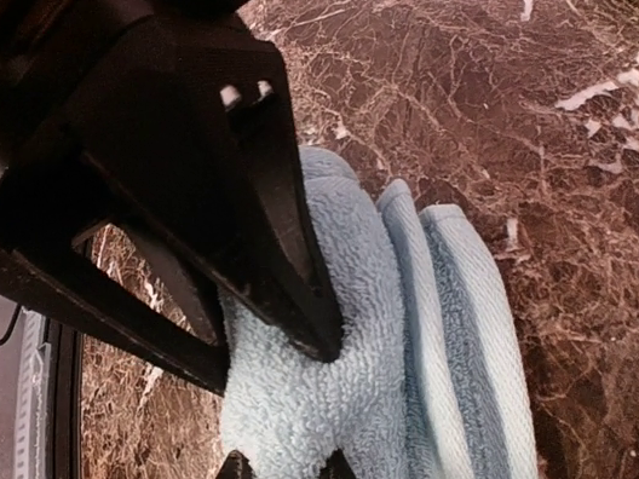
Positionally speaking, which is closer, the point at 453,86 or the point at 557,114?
the point at 557,114

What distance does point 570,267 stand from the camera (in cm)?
10.8

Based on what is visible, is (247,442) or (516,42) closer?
(247,442)

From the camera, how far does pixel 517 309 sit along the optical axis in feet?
0.369

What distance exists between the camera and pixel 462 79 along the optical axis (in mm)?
160

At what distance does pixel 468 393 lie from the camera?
0.100 metres

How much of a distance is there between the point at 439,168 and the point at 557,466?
107mm

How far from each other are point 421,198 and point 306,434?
0.311 ft

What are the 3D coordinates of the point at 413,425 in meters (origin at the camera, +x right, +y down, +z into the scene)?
(0.026, 0.049, 0.101)

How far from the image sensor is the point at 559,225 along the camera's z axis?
11.5 cm

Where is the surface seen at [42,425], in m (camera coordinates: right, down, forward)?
(-0.203, 0.138, 0.238)

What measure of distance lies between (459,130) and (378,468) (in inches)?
4.77

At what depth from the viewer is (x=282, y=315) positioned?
0.084 metres

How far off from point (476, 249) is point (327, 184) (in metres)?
0.047

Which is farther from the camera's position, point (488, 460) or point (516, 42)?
point (516, 42)

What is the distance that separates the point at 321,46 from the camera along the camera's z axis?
23.0 cm

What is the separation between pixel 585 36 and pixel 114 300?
0.617ft

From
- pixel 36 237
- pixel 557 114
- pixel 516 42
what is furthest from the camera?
pixel 516 42

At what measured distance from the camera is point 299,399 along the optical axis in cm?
8.8

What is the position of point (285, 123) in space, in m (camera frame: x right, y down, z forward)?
(-0.008, -0.029, 0.101)

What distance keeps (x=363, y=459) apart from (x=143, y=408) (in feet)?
0.465

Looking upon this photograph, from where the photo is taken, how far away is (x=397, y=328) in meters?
0.105

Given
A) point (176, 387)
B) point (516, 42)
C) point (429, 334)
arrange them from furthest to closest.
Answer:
point (176, 387)
point (516, 42)
point (429, 334)
